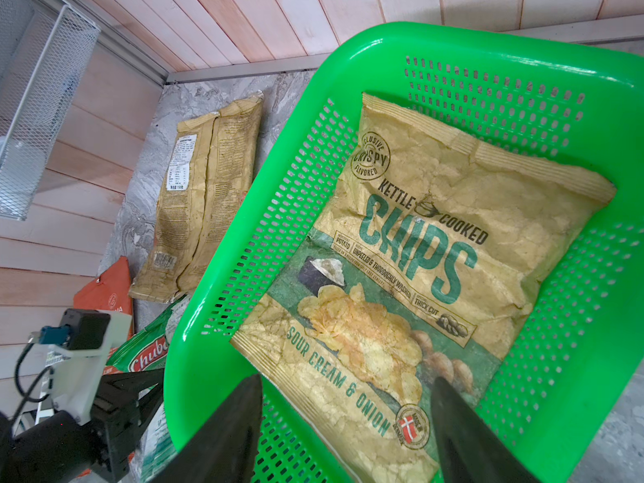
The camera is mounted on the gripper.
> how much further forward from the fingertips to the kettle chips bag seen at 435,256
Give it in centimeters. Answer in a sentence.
The approach-axis offset between the TCP and the kettle chips bag seen at 435,256 is 13.6 cm.
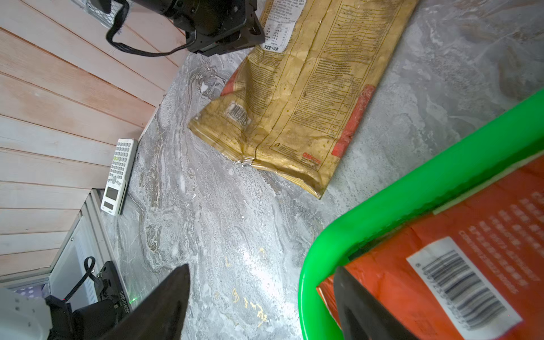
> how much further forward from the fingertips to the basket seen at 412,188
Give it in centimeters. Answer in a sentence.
The approach-axis offset between the TCP and the basket seen at 412,188 is 3.7 cm.
